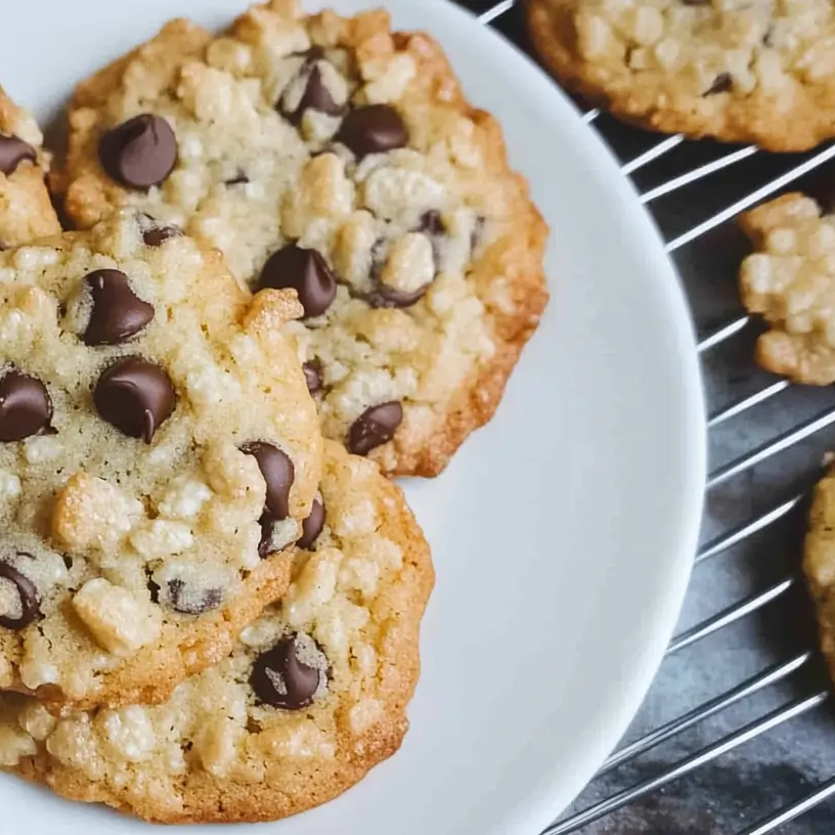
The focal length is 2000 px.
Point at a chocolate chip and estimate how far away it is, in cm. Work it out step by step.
Pixel: (135, 397)
Opposite edges: (106, 368), (162, 423)
Apparent span = sqrt((162 - 106)^2 + (423 - 368)^2) = 78 px
Actual span: about 1.0 cm
Distance from the camera = focal length * actual span / apparent span = 2000 * 1.0 / 78 = 25.6 cm
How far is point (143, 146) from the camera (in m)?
0.30
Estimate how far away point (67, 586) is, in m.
0.27
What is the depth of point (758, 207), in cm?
33.6
